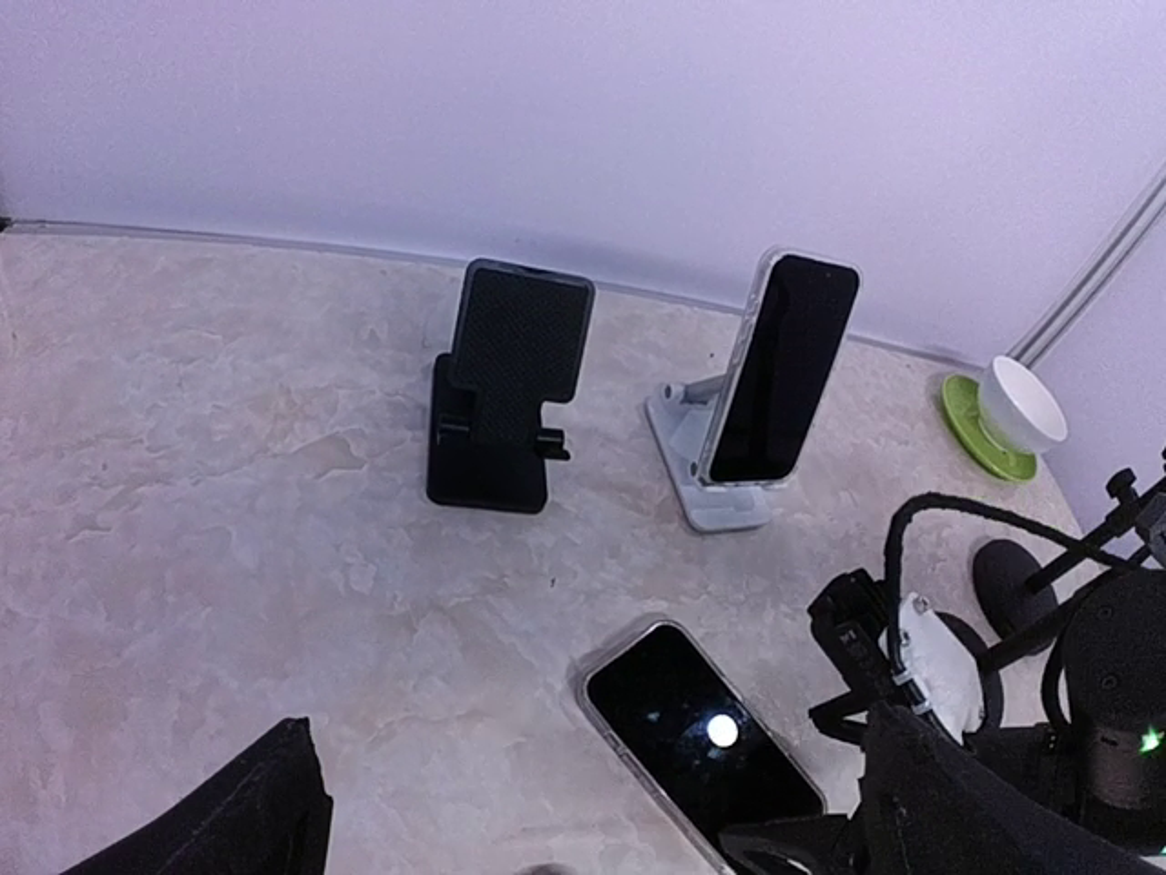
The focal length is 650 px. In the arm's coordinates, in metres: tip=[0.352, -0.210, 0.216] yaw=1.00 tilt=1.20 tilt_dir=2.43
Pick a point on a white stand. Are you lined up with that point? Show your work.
White stand: at (715, 509)
Going straight down, the gripper lands at: (432, 847)
Error right in the picture ~ 0.160 m
Error up in the picture ~ 0.214 m
Picture right, in the arm's axes = (cos(yaw), sin(yaw)) = (cos(1.00), sin(1.00)) = (0.540, 0.841)
Picture up, in the arm's axes = (-sin(yaw), cos(yaw)) = (-0.841, 0.540)
Move = error right * picture right + error up * picture up = 0.160 * (0.540, 0.841) + 0.214 * (-0.841, 0.540) = (-0.094, 0.250) m
New position = tip + move = (0.352, -0.210) + (-0.094, 0.250) = (0.258, 0.040) m
Length of the move = sqrt((-0.094)**2 + 0.250**2) = 0.267 m
Lined up (within 0.02 m)? 0.267 >= 0.02, so no
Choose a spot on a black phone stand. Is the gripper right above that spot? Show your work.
Black phone stand: at (523, 318)
Going straight down, the gripper lands at: (432, 847)
Error right in the picture ~ 0.004 m
Error up in the picture ~ 0.236 m
Picture right, in the arm's axes = (cos(yaw), sin(yaw)) = (cos(1.00), sin(1.00)) = (0.540, 0.841)
Picture up, in the arm's axes = (-sin(yaw), cos(yaw)) = (-0.841, 0.540)
Move = error right * picture right + error up * picture up = 0.004 * (0.540, 0.841) + 0.236 * (-0.841, 0.540) = (-0.196, 0.131) m
New position = tip + move = (0.352, -0.210) + (-0.196, 0.131) = (0.156, -0.079) m
Length of the move = sqrt((-0.196)**2 + 0.131**2) = 0.236 m
Lined up (within 0.02 m)? 0.236 >= 0.02, so no
